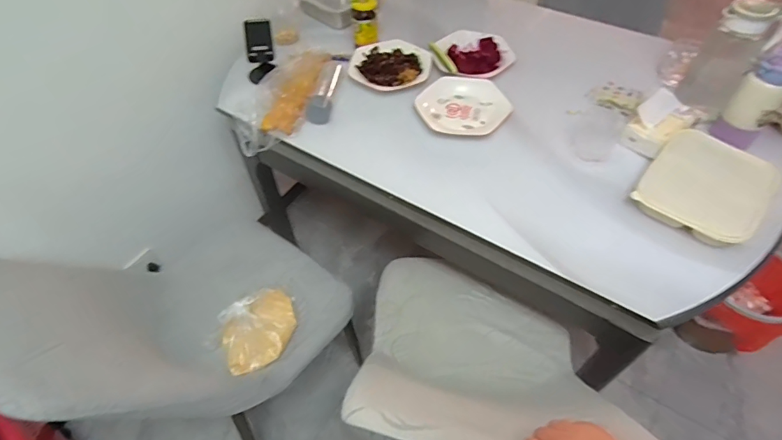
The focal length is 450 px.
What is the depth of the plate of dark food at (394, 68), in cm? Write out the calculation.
Edges: (348, 73), (431, 58)
True size: about 21.1 cm
Size in pixels = sqrt((431 - 348)^2 + (73 - 58)^2) = 84 px
Depth = focal length * true size / size in pixels = 450 * 21.1 / 84 = 113.0 cm
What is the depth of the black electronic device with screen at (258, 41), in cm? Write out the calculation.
Edges: (256, 19), (261, 62)
True size: about 10.7 cm
Size in pixels = sqrt((261 - 256)^2 + (62 - 19)^2) = 43 px
Depth = focal length * true size / size in pixels = 450 * 10.7 / 43 = 112.0 cm
